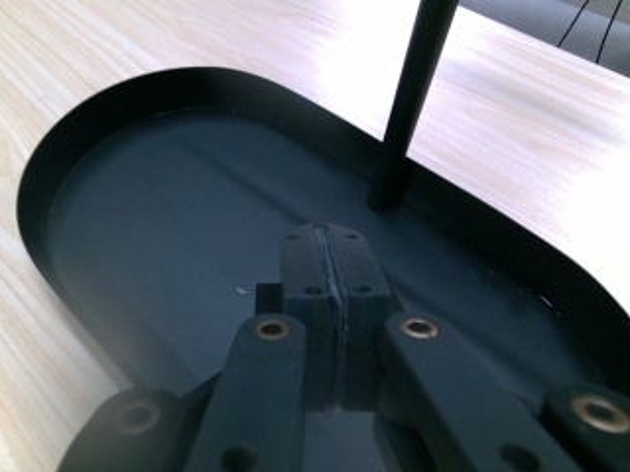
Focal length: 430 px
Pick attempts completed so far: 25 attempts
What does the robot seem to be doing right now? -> The gripper is over a dark tray with its jaws together, but the photo doesn't make clear what task is under way.
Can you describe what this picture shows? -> A black gripper with its jaws together is over a dark, round-ended tray with a raised rim and an upright black post, on a light wood-grain surface.
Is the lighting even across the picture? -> No, bright glare washes out parts of the tabletop while the dark areas stay dim.
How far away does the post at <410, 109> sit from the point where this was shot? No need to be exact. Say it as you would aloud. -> Eighteen centimetres
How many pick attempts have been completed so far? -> 25 attempts have been completed so far.
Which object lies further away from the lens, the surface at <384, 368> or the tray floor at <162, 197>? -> The tray floor at <162, 197>
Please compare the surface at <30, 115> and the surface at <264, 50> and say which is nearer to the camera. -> The surface at <30, 115>
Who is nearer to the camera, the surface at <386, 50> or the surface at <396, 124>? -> The surface at <396, 124>
